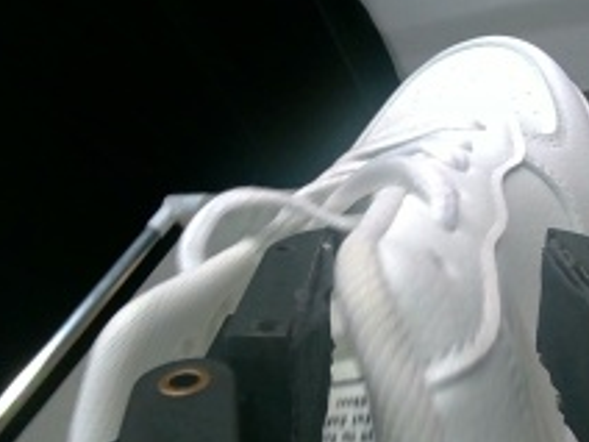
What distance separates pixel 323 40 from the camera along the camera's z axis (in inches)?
53.75

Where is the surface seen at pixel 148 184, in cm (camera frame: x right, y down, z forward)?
(-28.4, -7.1, 126.6)

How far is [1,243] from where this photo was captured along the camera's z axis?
1085 millimetres

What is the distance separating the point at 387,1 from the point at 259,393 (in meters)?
1.685

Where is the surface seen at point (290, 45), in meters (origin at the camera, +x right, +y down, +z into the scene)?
(-0.003, -0.391, 1.381)

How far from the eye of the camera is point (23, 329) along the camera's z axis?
1.105 m

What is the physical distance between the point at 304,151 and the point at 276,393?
1.386m

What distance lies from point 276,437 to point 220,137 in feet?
4.349

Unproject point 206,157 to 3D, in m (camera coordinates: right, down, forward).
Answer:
(-0.182, -0.137, 1.353)

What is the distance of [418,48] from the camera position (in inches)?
65.59

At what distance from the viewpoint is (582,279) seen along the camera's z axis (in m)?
0.083

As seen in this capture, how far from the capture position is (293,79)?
140.6 cm

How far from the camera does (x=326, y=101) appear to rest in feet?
4.741

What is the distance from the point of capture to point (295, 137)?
4.704ft

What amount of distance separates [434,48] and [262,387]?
1.687m

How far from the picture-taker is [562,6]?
137.7cm
